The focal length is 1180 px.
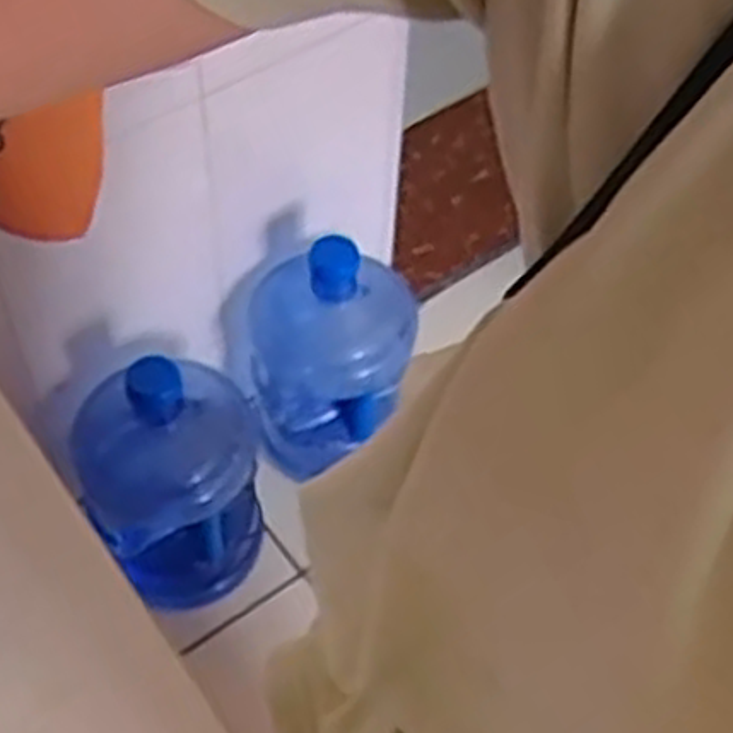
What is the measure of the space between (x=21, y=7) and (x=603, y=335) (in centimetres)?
11.7

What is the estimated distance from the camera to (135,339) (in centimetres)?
130.9

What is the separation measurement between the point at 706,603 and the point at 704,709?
0.030 m

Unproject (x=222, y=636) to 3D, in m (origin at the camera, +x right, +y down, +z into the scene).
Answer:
(-0.170, 0.319, 1.415)

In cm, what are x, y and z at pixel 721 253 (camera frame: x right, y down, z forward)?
(5.7, -1.8, 18.8)

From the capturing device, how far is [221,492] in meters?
1.242

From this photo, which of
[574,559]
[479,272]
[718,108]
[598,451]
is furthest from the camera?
[479,272]

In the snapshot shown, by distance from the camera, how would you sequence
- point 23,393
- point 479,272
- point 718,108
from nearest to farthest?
point 718,108 < point 23,393 < point 479,272

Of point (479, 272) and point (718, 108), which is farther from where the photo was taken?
point (479, 272)

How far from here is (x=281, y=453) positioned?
1388 millimetres

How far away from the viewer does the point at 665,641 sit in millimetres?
241

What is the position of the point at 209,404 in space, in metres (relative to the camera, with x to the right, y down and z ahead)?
(-0.169, 0.040, 1.267)

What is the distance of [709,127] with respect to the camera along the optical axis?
0.180 m

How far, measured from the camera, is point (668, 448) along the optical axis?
211 millimetres

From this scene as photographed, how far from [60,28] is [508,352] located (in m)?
0.105

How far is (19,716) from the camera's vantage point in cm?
60.9

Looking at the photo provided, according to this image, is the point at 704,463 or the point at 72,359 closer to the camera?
the point at 704,463

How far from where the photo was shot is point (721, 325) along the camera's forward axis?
193 millimetres

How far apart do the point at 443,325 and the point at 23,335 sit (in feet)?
2.044

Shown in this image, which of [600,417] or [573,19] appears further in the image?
[600,417]

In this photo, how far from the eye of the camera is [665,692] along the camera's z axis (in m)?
0.251

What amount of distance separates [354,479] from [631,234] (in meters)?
0.168

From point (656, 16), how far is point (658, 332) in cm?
5.3
